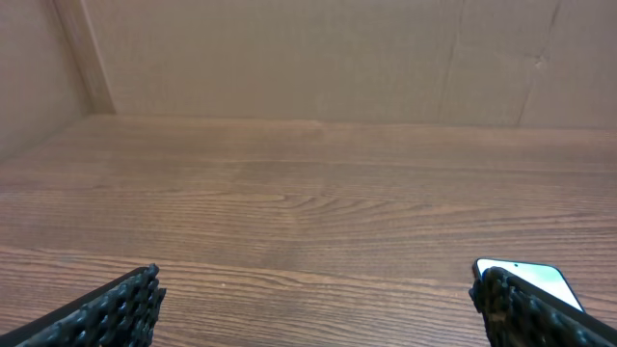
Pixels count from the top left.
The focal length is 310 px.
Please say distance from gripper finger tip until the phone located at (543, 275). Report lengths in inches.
11.6 inches
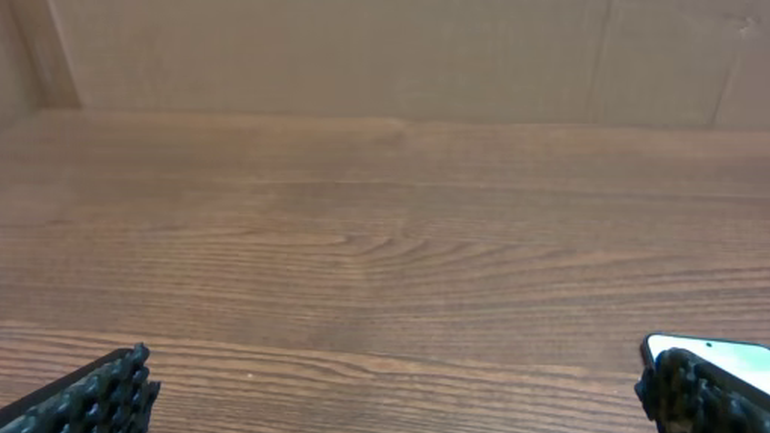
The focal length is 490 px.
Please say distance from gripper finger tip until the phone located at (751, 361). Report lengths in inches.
11.6 inches
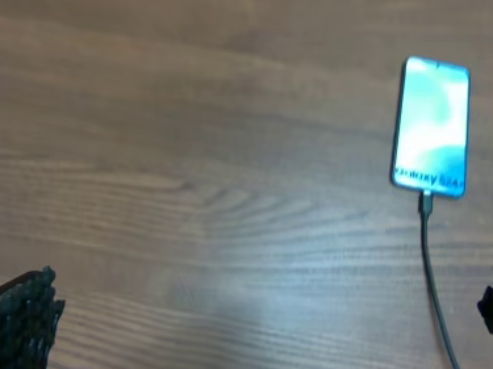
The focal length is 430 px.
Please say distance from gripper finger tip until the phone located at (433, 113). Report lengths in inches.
16.6 inches
